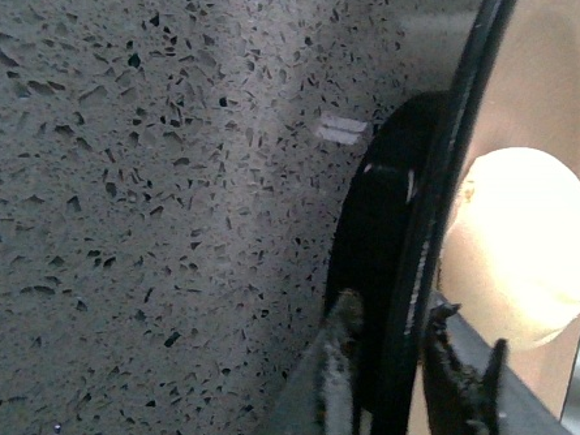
Looking at the surface at <129, 167> and the surface at <373, 107>, what sits nearer the lens is the surface at <129, 167>.
Of the two, the surface at <12, 115> and the surface at <502, 257>, the one nearest the camera is the surface at <12, 115>.
The depth gap between the surface at <399, 391> and the farther surface at <426, 39> is 0.095m.
Measured from the camera, the surface at <168, 98> is 0.090m away.
The surface at <426, 39> and the surface at <373, 107> sit about 0.040m from each other.
From the surface at <502, 257> to the surface at <168, 98> it is 0.086m.
